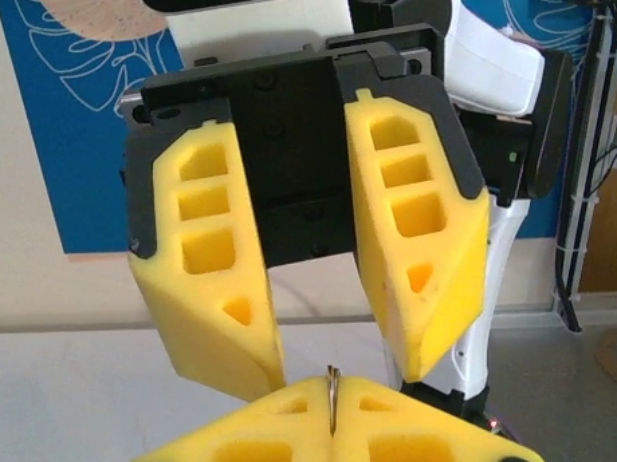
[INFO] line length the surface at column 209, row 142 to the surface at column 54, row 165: 75 cm
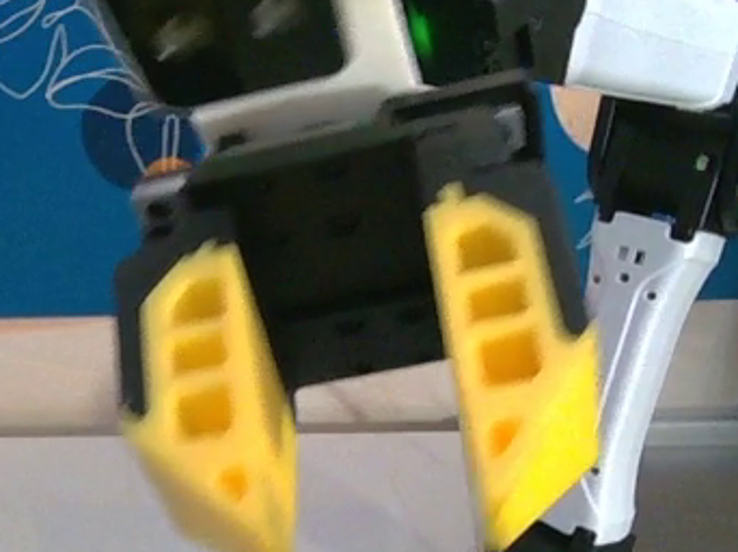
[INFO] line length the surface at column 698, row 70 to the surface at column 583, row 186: 35 cm
